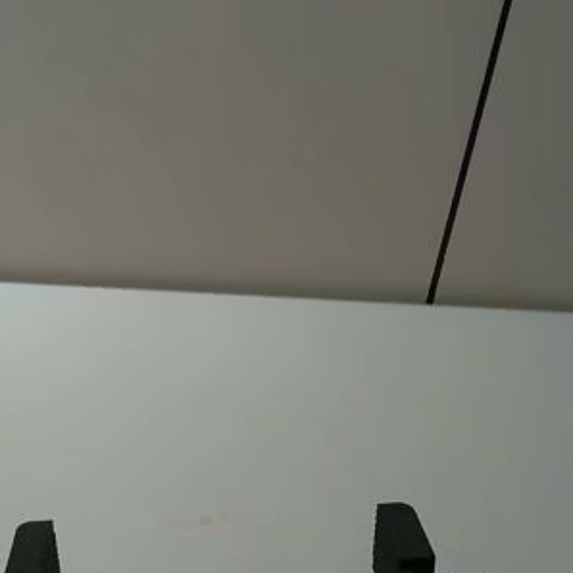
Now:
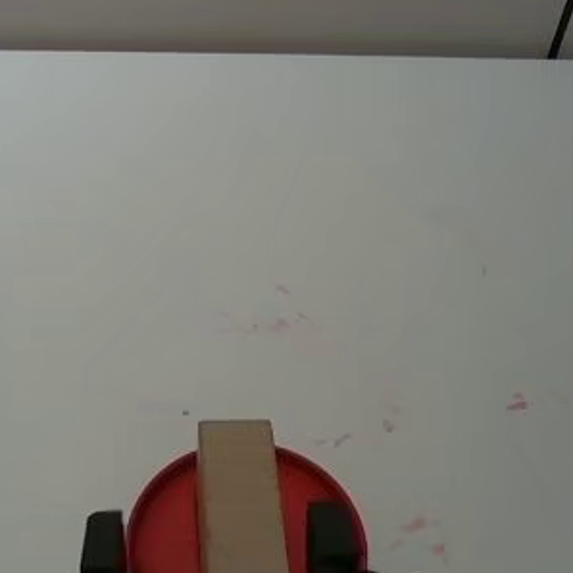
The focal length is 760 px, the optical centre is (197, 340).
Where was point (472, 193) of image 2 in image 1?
[360, 414]
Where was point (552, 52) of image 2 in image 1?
[429, 298]
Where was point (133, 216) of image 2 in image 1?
[92, 427]
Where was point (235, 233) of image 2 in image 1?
[173, 444]
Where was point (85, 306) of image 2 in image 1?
[50, 502]
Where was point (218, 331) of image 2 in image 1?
[155, 525]
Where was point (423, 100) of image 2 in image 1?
[326, 336]
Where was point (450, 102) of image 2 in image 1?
[347, 338]
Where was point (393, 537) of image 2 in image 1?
out of view
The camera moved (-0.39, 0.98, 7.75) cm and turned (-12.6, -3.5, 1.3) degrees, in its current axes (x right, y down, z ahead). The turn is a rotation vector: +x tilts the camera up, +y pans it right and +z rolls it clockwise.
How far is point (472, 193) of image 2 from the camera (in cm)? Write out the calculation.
In image 1: (360, 414)
Lens distortion: small
With the camera's turn undone = (360, 414) rotated by (12.6, 3.5, -1.3) degrees = (410, 242)
Parallax in x = 410 - 472 = -62 px
Pixels from centre = 410 - 197 = 213 px
Depth = (focal length × move right - pixels from centre × move ahead) / parallax = (760 × (-0.39) - 213 × 7.75) / (-62) = (-296.4 - 1650.75) / (-62) = -1947.15 / (-62) = 31.4 cm
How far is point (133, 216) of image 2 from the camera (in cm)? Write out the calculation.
In image 1: (92, 427)
Lens distortion: small
With the camera's turn undone = (92, 427) rotated by (12.6, 3.5, -1.3) degrees = (139, 261)
Parallax in y = 261 - 216 = 45 px
Pixels from centre = 261 - 340 = -79 px
Depth = (focal length × move down - pixels from centre × move ahead) / parallax = (760 × 0.98 - (-79) × 7.75) / 45 = (744.8 - (-612.25)) / 45 = 1357.05 / 45 = 30.2 cm
